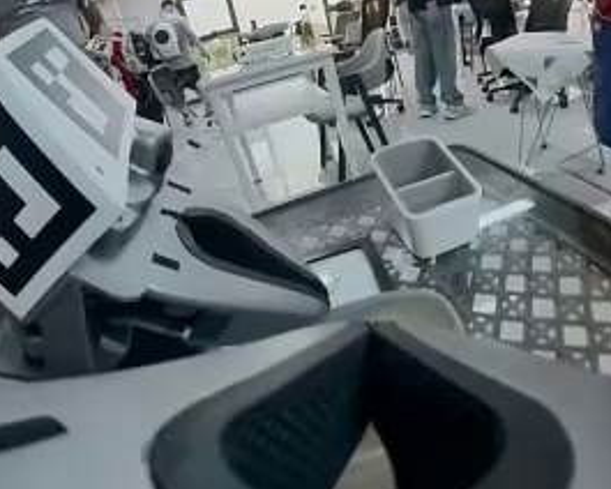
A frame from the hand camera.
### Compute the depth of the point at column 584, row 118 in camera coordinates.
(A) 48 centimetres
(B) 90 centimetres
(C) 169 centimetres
C

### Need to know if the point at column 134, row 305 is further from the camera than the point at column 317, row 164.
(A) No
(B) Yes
A

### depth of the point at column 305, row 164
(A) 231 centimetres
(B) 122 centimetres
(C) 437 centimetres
A

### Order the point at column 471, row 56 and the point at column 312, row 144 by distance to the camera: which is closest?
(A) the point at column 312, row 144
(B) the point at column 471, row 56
A

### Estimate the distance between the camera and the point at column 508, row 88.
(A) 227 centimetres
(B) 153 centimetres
A

